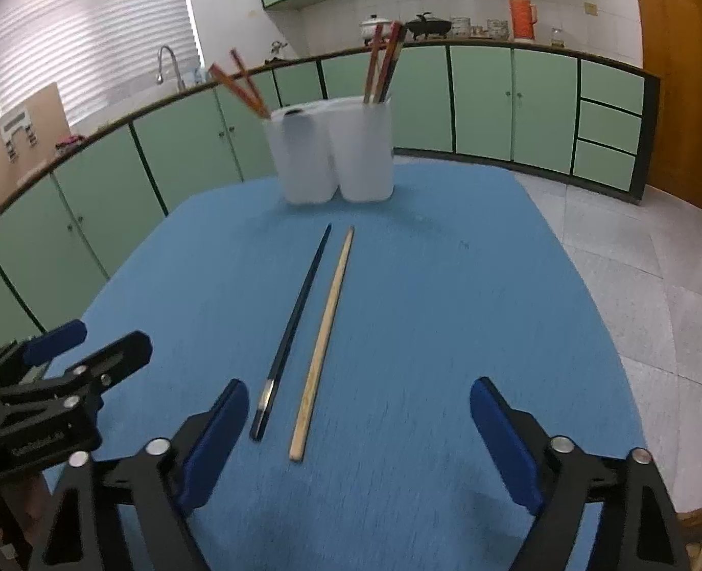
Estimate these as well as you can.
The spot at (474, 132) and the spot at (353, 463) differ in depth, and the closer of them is the spot at (353, 463).
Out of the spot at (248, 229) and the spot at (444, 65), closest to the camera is the spot at (248, 229).
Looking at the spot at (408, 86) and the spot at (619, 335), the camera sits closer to the spot at (619, 335).
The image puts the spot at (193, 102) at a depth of one hundred twenty-five centimetres.
